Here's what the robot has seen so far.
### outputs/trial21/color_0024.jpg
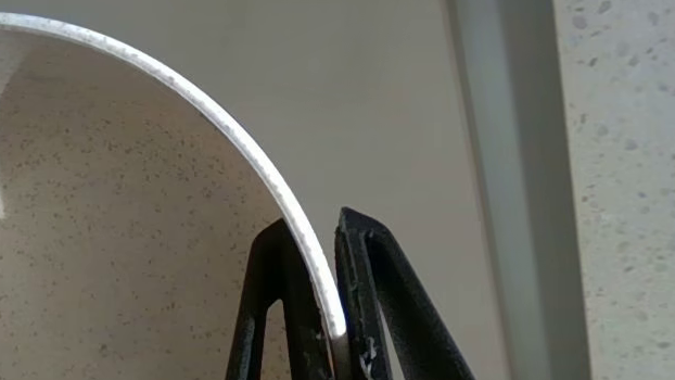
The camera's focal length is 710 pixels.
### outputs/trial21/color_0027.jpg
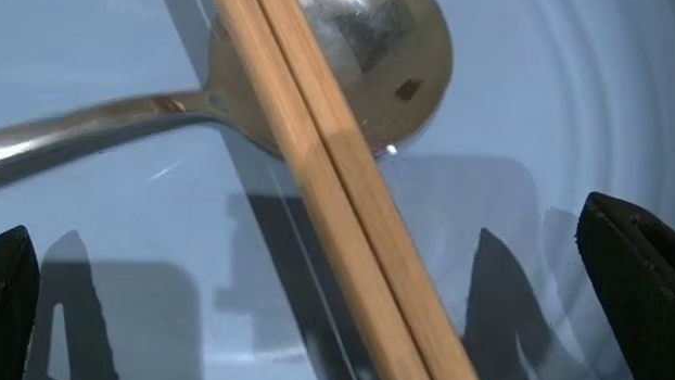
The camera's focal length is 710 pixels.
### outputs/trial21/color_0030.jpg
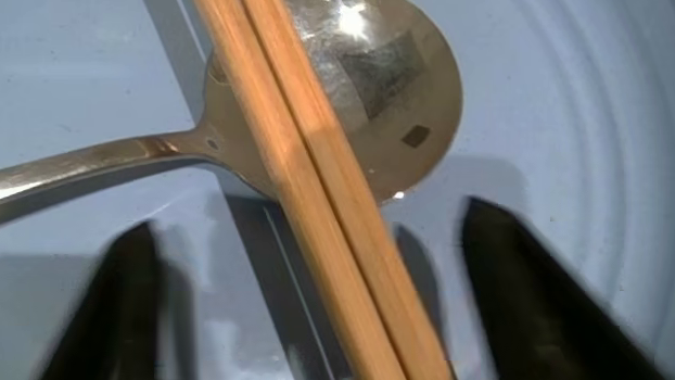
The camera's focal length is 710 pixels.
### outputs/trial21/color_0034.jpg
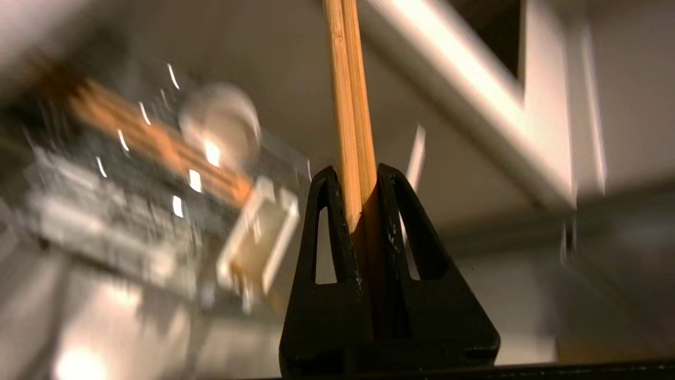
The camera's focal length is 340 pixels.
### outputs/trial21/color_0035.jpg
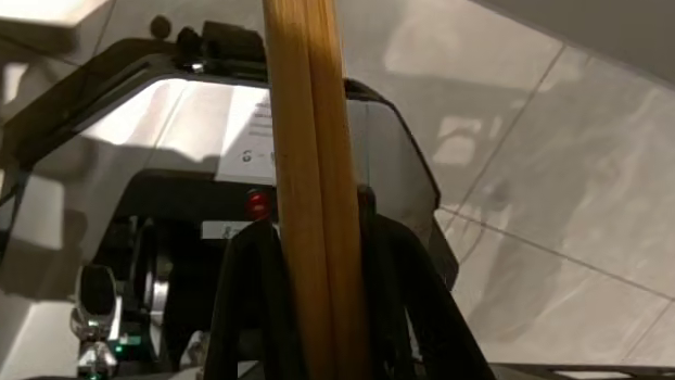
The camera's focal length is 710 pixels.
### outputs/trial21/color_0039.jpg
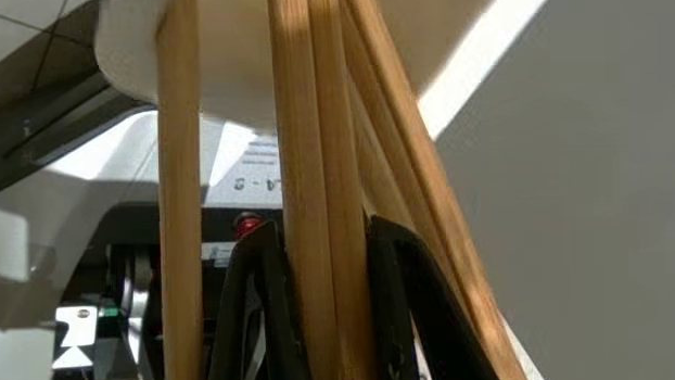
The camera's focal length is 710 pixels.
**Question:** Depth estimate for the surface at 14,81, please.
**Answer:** 28.3 inches

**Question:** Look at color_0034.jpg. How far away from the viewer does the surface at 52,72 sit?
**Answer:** 18.9 inches

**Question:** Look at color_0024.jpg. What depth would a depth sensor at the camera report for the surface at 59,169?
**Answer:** 6.7 inches

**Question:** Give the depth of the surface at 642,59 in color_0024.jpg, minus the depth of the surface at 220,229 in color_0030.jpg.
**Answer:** 4.4 inches

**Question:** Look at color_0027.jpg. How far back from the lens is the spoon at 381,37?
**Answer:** 5.9 inches

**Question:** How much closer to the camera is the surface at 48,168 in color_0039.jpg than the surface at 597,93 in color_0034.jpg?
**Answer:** 6.7 inches

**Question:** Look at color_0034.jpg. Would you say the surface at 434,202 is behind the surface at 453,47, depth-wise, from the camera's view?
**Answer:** Yes

